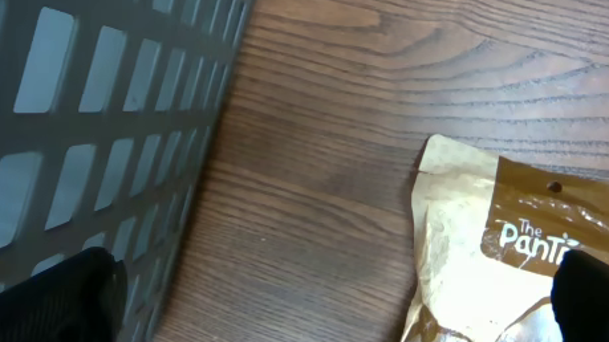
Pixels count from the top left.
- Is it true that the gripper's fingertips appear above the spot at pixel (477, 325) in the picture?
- Yes.
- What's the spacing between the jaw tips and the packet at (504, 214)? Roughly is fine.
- It's 18 cm.
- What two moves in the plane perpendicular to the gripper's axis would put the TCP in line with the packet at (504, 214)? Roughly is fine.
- Move the gripper 10 cm to the right and 8 cm down.
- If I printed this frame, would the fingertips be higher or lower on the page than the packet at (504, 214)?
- In the frame, the fingertips appear lower than the packet at (504, 214).
